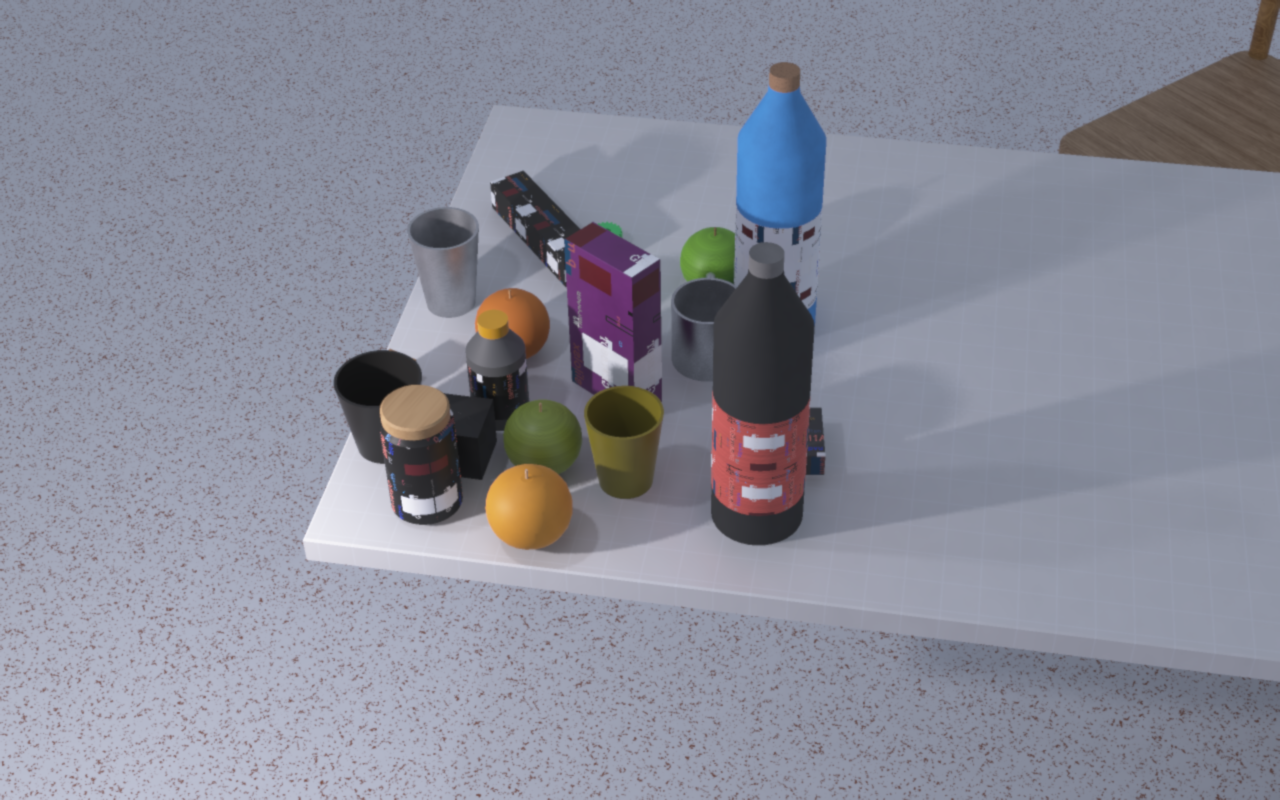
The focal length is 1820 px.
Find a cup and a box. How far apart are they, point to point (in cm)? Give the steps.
Cup: at (446, 259), depth: about 189.9 cm
Box: at (534, 219), depth: about 203.0 cm
Difference across the image: about 10.1 cm
Depth difference = 203.0 - 189.9 = 13.1 cm
Total distance = sqrt(difference across the image^2 + depth difference^2) = sqrt(10.1^2 + 13.1^2) = 16.5 cm
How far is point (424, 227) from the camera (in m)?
1.95
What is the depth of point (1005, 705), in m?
2.35
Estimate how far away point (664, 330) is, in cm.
194.2
